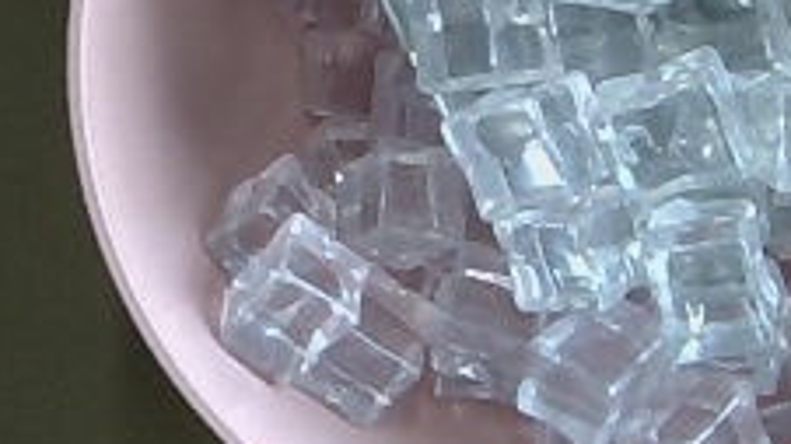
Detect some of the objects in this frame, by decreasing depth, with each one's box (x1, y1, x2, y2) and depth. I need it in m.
1. clear ice cube: [206, 154, 332, 273]; 0.343 m
2. clear ice cube: [332, 143, 469, 269]; 0.335 m
3. clear ice cube: [444, 73, 612, 220]; 0.309 m
4. clear ice cube: [595, 49, 746, 203]; 0.304 m

